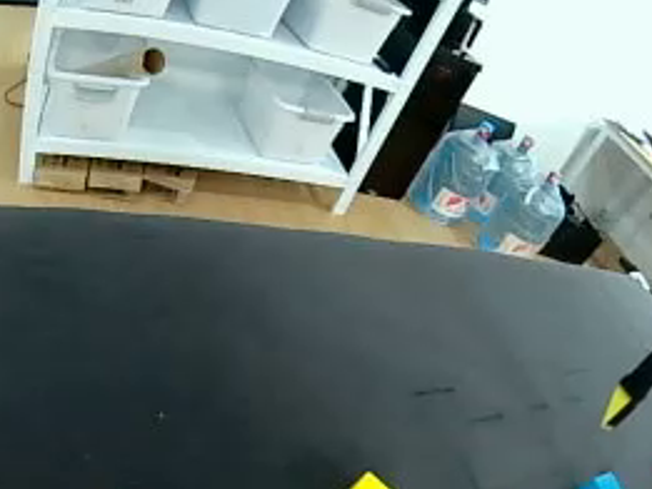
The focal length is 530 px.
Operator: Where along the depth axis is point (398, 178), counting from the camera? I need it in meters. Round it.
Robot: About 2.2 m
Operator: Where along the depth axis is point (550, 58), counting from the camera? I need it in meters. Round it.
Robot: About 2.2 m
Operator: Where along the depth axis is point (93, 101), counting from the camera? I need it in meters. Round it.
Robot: About 1.4 m
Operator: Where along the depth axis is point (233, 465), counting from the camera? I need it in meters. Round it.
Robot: About 0.3 m
